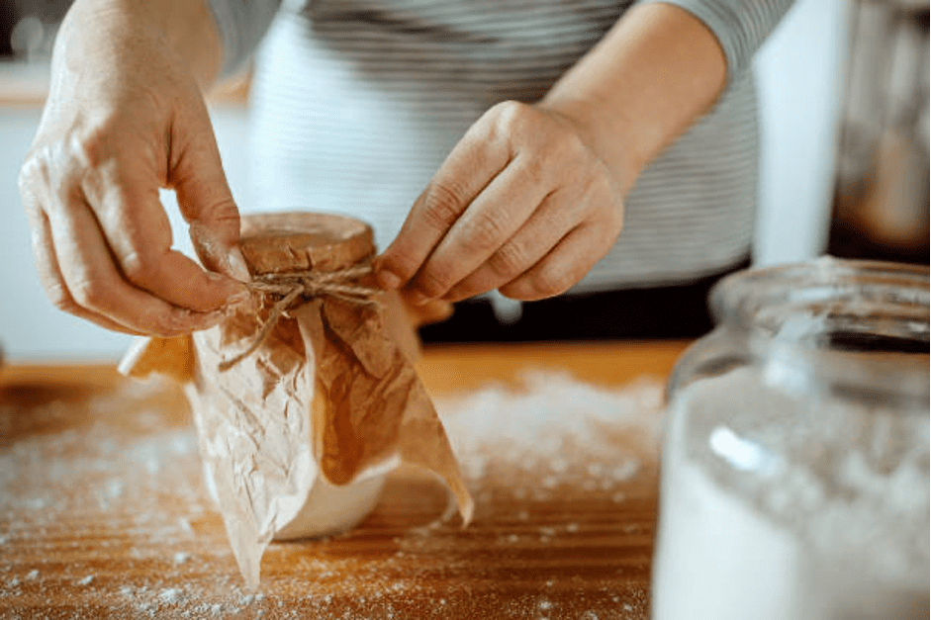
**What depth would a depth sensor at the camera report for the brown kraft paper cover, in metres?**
0.486 m.

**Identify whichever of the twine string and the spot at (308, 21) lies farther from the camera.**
The spot at (308, 21).

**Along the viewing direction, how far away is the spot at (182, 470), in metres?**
0.606 m.

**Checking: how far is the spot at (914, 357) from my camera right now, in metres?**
0.475 m.

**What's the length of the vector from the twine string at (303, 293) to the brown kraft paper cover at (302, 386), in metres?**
0.037 m.

